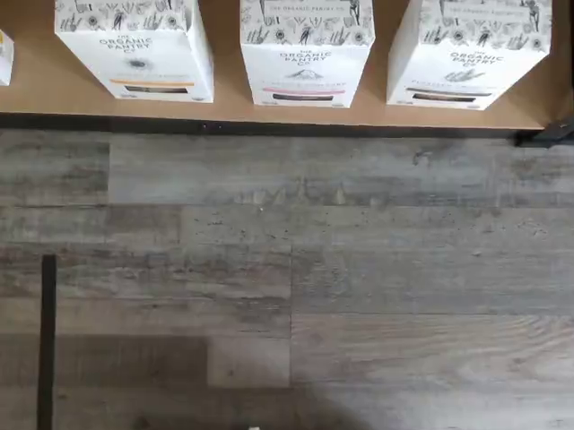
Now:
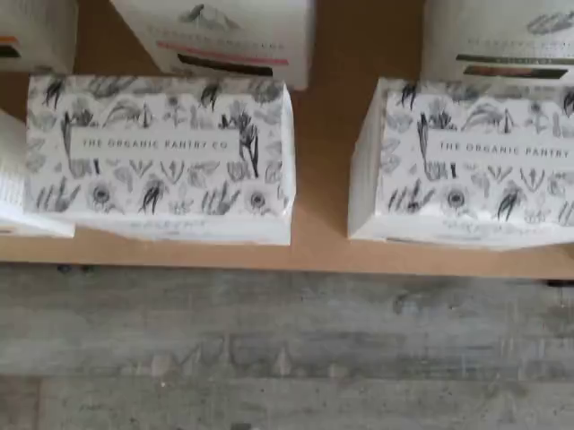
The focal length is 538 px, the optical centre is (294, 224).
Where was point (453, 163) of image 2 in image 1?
[456, 18]
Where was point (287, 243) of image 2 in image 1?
[349, 105]
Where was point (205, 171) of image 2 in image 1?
[332, 22]
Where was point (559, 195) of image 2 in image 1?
[508, 34]
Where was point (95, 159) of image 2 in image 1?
[277, 16]
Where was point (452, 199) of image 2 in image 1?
[456, 36]
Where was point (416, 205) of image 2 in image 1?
[438, 39]
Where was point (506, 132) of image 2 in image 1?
[482, 3]
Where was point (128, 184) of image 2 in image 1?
[293, 29]
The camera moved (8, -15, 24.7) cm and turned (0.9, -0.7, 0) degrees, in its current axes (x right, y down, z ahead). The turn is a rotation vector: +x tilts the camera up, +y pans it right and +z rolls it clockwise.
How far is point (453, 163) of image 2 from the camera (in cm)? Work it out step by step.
In image 1: (456, 18)
Lens distortion: small
Corrected for the turn = (456, 18) rotated by (-0.9, 0.7, 0) degrees = (462, 27)
Disparity in y = 27 - 163 = -136 px
Pixels from centre = 27 - 224 = -197 px
Depth = (focal length · move down - pixels from centre · move ahead) / disparity = (538 · (-15) - (-197) · 24.7) / (-136) = (-8070 - (-4865.9)) / (-136) = -3204.1 / (-136) = 23.6 cm
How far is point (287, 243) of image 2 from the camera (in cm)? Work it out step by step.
In image 1: (349, 105)
Lens distortion: small
Corrected for the turn = (349, 105) rotated by (-0.9, 0.7, 0) degrees = (355, 114)
Disparity in y = 114 - 243 = -129 px
Pixels from centre = 114 - 224 = -110 px
Depth = (focal length · move down - pixels from centre · move ahead) / disparity = (538 · (-15) - (-110) · 24.7) / (-129) = (-8070 - (-2717)) / (-129) = -5353 / (-129) = 41.5 cm
